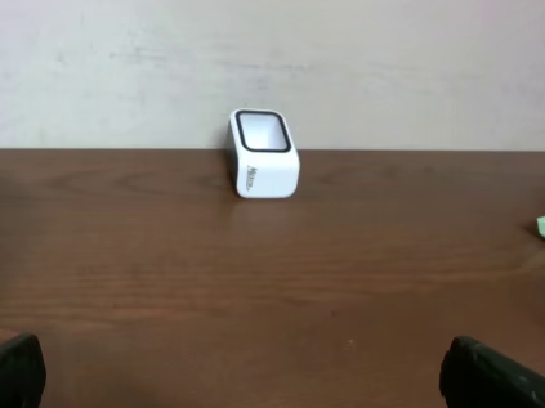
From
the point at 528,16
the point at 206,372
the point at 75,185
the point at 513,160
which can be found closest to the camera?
the point at 206,372

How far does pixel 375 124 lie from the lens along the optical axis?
77.5cm

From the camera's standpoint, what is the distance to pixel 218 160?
2.203ft

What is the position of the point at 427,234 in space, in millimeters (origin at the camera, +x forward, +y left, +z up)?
(603, -215, -44)

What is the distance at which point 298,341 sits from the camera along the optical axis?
0.402 meters

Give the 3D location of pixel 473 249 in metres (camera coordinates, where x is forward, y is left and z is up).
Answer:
(0.596, -0.275, -0.063)

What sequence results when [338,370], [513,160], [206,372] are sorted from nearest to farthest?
[206,372], [338,370], [513,160]

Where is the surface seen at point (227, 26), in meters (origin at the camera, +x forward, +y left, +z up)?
(0.599, 0.066, 0.254)

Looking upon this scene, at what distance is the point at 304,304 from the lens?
445 mm

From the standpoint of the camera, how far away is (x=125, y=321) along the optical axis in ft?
1.242

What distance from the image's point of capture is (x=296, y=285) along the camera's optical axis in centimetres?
46.7

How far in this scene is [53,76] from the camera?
1.840 ft

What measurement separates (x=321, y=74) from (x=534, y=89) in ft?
1.485

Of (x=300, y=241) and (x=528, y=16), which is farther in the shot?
(x=528, y=16)

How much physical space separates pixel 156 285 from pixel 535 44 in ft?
2.573

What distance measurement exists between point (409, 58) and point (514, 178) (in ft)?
1.058

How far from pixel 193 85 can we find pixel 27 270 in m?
0.361

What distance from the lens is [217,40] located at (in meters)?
0.606

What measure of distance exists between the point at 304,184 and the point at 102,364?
40.8 cm

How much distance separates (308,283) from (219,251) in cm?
10.8

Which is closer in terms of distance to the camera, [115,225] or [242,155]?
[115,225]

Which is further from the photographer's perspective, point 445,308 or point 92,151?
point 92,151

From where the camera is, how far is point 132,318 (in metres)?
0.383
